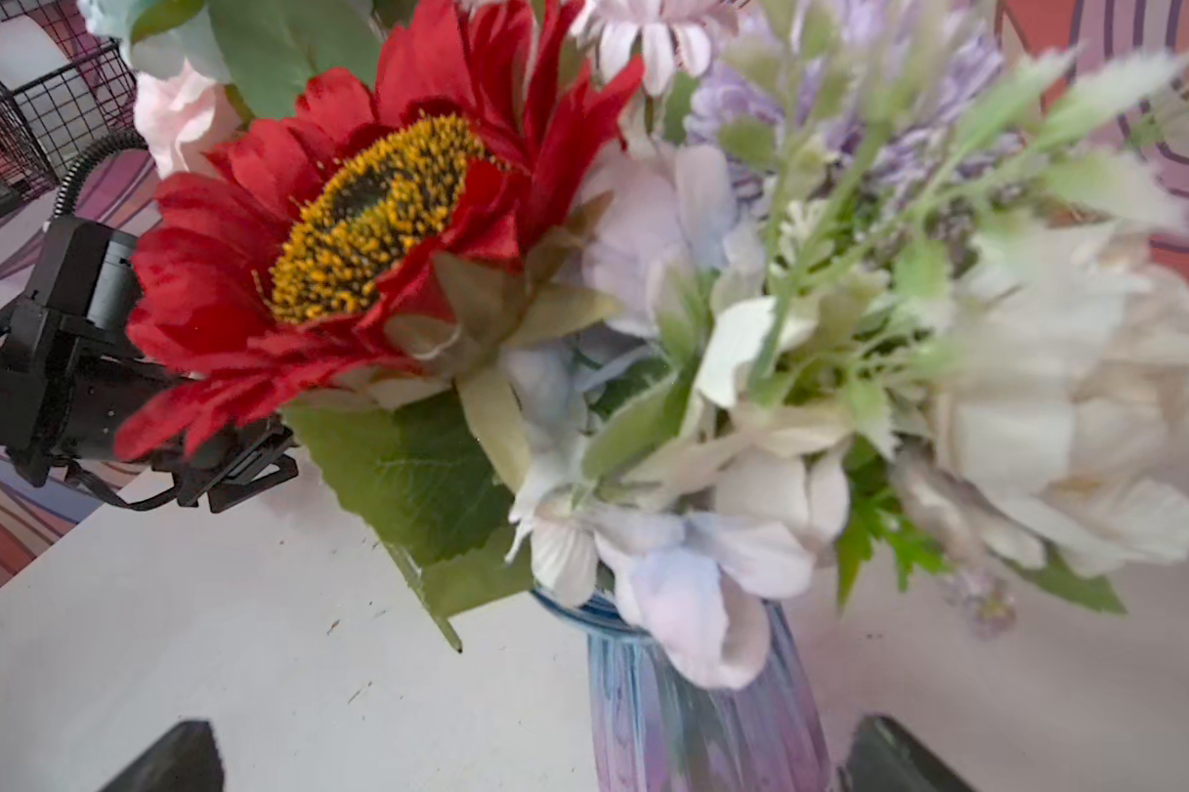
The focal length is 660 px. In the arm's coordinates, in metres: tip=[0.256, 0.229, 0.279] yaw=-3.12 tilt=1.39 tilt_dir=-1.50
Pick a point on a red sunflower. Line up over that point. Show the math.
Red sunflower: pixel (371, 222)
Where the gripper would land: below the image
Gap right in the image ≈ -0.011 m
Gap up in the image ≈ 0.055 m
Image right, in the arm's axes = (cos(yaw), sin(yaw)) = (cos(-3.12), sin(-3.12)) = (-1.000, -0.022)
Image up, in the arm's axes = (-sin(yaw), cos(yaw)) = (0.022, -1.000)
Move = gap right × image right + gap up × image up = -0.011 × (-1.000, -0.022) + 0.055 × (0.022, -1.000) = (0.012, -0.055) m
New position = tip + move = (0.256, 0.229) + (0.012, -0.055) = (0.268, 0.174) m
Length of the move = √(0.012² + (-0.055)²) = 0.056 m
Lined up to begin with (within 0.02 m)? 0.056 ≥ 0.02, so no
